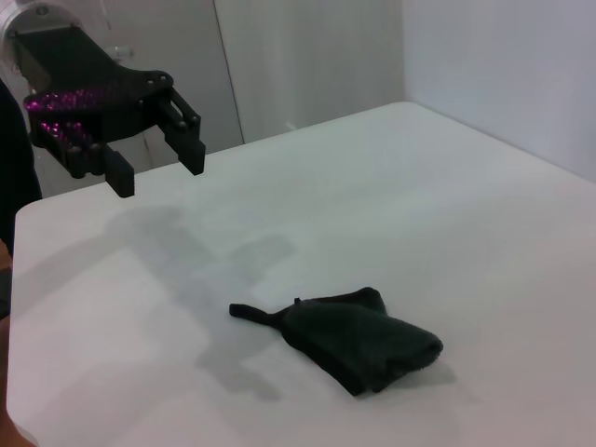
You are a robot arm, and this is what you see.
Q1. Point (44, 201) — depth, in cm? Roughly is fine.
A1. 73 centimeters

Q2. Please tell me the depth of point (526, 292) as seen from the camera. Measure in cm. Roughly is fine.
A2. 48 centimeters

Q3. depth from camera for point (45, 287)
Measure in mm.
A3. 562 millimeters

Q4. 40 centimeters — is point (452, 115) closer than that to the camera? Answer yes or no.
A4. no

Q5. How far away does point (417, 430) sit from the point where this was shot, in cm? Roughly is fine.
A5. 37 centimeters

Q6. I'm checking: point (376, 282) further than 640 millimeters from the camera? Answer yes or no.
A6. no

